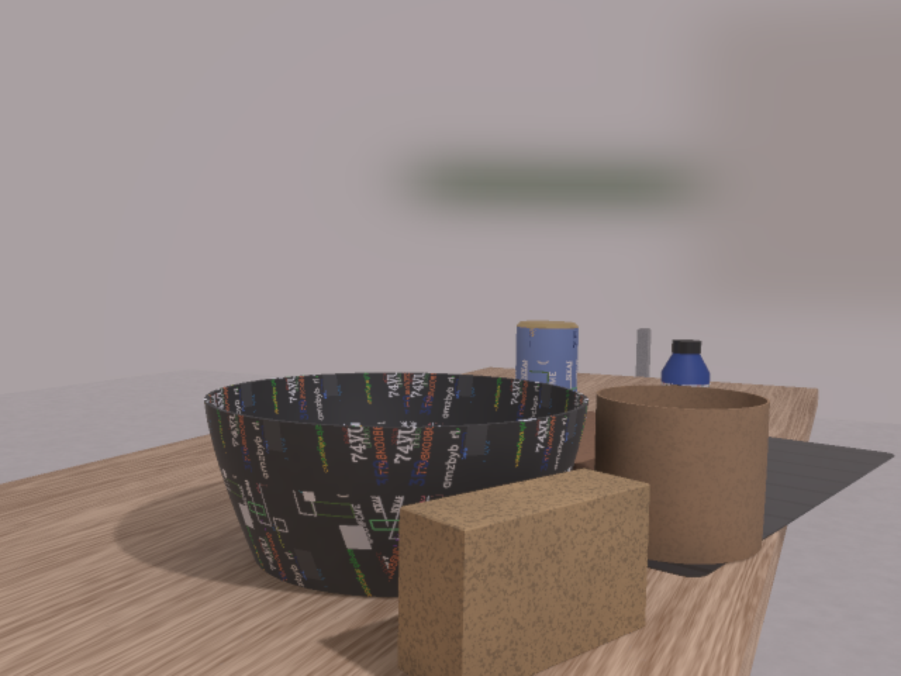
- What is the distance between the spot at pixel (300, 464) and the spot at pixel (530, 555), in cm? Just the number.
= 13.4
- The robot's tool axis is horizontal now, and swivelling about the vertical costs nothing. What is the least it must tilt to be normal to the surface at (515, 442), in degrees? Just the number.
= 8
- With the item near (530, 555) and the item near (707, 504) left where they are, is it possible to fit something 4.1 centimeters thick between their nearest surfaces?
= yes
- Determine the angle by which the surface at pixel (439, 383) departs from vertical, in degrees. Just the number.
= 8
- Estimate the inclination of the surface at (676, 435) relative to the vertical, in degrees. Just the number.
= 0
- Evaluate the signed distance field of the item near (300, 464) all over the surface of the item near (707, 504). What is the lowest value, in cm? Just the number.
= 1.1
